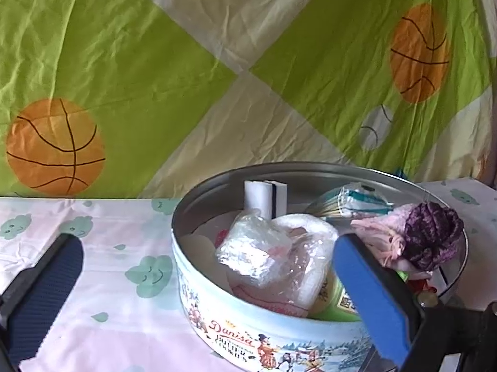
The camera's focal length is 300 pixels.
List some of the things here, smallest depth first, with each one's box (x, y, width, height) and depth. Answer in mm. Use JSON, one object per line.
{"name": "green packet", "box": [308, 269, 100, 53], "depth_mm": 174}
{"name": "purple scrunchie", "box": [402, 202, 62, 69], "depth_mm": 185}
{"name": "clear plastic wrapped item", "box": [216, 214, 122, 103], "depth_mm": 187}
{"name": "pink fabric", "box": [351, 204, 65, 63], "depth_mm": 218}
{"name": "clear plastic wrapped item", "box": [306, 183, 87, 38], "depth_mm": 250}

